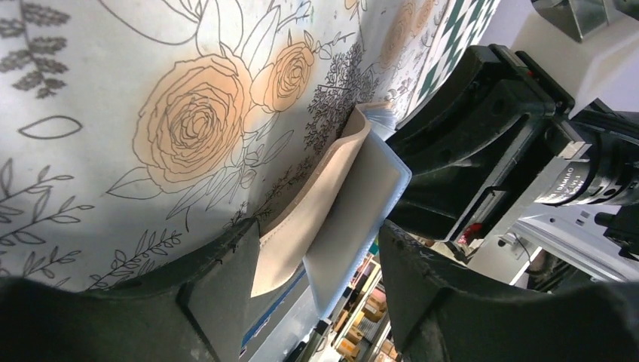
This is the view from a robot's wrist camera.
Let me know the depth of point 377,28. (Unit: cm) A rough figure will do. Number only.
16
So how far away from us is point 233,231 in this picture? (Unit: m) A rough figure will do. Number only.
0.12
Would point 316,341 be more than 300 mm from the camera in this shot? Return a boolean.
true
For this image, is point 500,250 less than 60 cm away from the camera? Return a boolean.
false
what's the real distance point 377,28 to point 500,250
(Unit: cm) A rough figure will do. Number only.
109
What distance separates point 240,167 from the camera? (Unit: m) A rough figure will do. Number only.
0.12
